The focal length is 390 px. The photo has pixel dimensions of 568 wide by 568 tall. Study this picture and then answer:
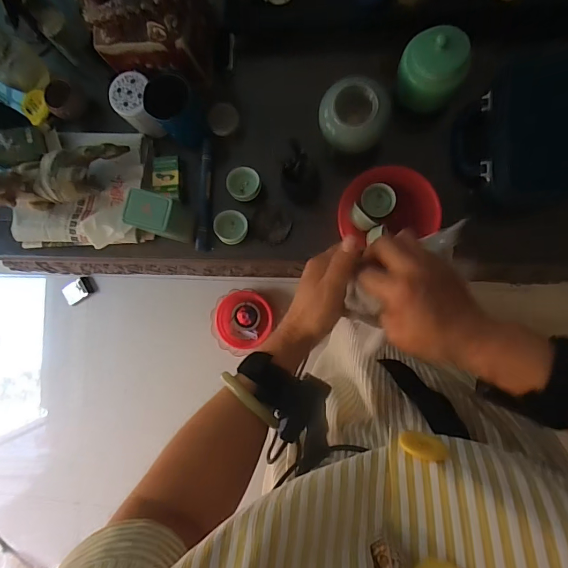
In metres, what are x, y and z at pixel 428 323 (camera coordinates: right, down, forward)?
(0.119, 0.032, 0.320)

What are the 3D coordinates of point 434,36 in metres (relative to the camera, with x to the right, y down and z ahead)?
(0.240, -0.395, 0.620)

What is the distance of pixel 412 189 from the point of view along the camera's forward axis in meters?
0.704

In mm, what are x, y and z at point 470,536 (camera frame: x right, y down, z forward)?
(81, 110, 170)

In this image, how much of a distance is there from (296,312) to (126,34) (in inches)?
24.17

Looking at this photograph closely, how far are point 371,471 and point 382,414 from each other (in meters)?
0.218

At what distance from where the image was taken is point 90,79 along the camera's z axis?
0.901 metres

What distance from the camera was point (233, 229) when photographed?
76.5cm

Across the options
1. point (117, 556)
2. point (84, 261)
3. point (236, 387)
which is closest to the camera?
point (117, 556)

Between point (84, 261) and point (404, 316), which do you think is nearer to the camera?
point (404, 316)

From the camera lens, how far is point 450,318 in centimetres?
31.3

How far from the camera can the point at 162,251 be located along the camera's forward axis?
86.5cm

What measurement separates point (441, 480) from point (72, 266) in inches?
43.30

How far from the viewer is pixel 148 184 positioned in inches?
31.71

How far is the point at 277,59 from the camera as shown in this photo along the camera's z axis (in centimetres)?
78.9

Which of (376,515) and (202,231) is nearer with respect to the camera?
(376,515)

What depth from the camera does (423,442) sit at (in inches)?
8.22

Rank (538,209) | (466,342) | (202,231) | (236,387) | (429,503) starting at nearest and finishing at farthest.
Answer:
(429,503) < (466,342) < (236,387) < (202,231) < (538,209)

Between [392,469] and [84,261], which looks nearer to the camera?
[392,469]

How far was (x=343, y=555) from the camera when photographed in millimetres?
179

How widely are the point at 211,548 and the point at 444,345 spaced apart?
8.98 inches

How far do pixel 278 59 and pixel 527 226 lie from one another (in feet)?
2.310

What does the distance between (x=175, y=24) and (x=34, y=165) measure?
15.82 inches
